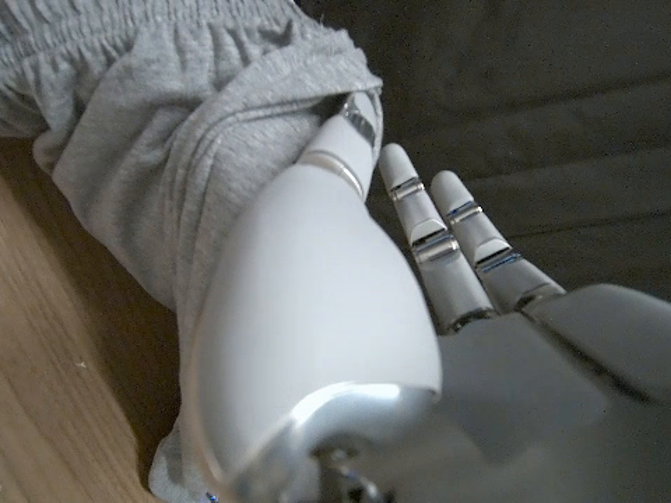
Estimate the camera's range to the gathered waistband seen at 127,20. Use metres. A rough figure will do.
Its depth is about 0.13 m.
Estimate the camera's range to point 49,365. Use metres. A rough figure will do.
Its depth is about 0.19 m.
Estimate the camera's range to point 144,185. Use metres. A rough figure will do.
Its depth is about 0.13 m.
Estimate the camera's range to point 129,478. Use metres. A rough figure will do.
Its depth is about 0.22 m.
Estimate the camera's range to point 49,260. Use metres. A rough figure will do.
Its depth is about 0.20 m.
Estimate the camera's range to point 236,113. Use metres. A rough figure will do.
Its depth is about 0.11 m.
